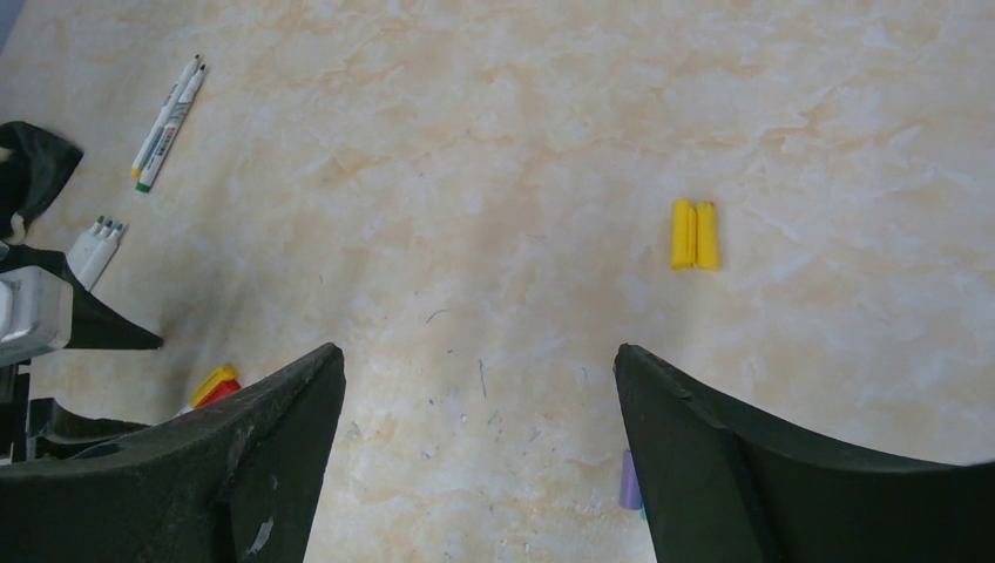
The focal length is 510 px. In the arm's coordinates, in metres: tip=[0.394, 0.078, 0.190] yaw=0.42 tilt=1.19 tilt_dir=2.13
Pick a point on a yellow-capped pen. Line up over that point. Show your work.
Yellow-capped pen: at (706, 260)
Going straight down, the gripper lands at: (577, 399)
Error right in the picture ≈ 0.081 m
Error up in the picture ≈ 0.076 m
Picture right, in the arm's axes = (cos(yaw), sin(yaw)) = (cos(0.42), sin(0.42)) = (0.913, 0.408)
Picture up, in the arm's axes = (-sin(yaw), cos(yaw)) = (-0.408, 0.913)
Move = error right × picture right + error up × picture up = 0.081 × (0.913, 0.408) + 0.076 × (-0.408, 0.913) = (0.043, 0.102) m
New position = tip + move = (0.394, 0.078) + (0.043, 0.102) = (0.437, 0.180) m
Distance to move = √(0.043² + 0.102²) = 0.111 m
Lined up to begin with (within 0.02 m)? 0.111 ≥ 0.02, so no
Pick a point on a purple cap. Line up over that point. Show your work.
Purple cap: at (627, 497)
Going straight down, the gripper lands at: (577, 399)
Error right in the picture ≈ 0.027 m
Error up in the picture ≈ -0.055 m
Picture right, in the arm's axes = (cos(yaw), sin(yaw)) = (cos(0.42), sin(0.42)) = (0.913, 0.408)
Picture up, in the arm's axes = (-sin(yaw), cos(yaw)) = (-0.408, 0.913)
Move = error right × picture right + error up × picture up = 0.027 × (0.913, 0.408) + (-0.055) × (-0.408, 0.913) = (0.047, -0.039) m
New position = tip + move = (0.394, 0.078) + (0.047, -0.039) = (0.441, 0.039) m
Distance to move = √(0.047² + (-0.039)²) = 0.061 m
Lined up to begin with (within 0.02 m)? 0.061 ≥ 0.02, so no
